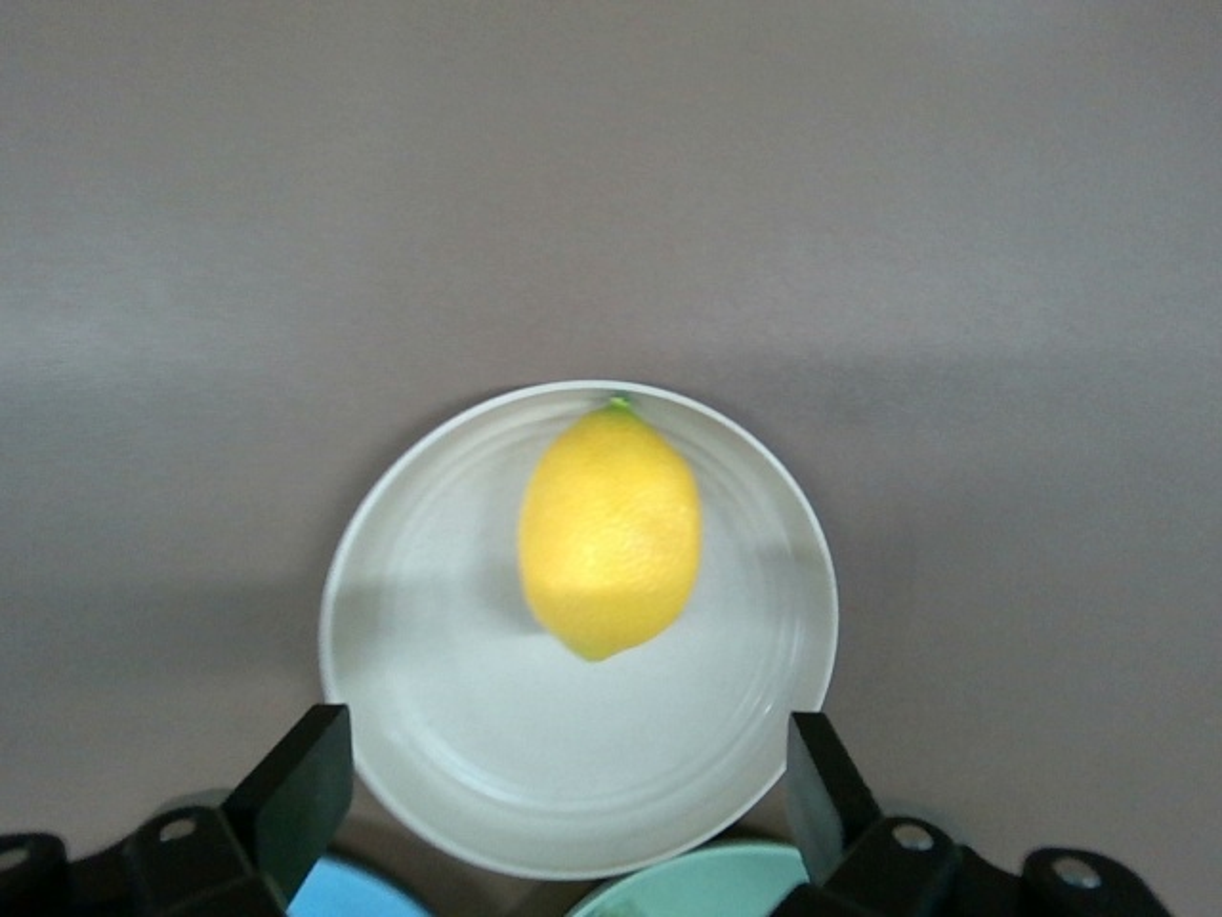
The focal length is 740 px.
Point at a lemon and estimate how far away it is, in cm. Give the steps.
Position in the image: (608, 524)
Opposite edges: (533, 609), (685, 462)
Span in pixels = sqrt((685 - 533)^2 + (609 - 462)^2) = 211 px
Actual span: about 7.0 cm
Distance = focal length * actual span / span in pixels = 740 * 7.0 / 211 = 24.5 cm
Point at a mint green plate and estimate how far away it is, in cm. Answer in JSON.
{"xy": [745, 877], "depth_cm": 31.3}
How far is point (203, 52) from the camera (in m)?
0.258
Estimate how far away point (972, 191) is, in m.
0.305
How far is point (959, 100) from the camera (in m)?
0.299
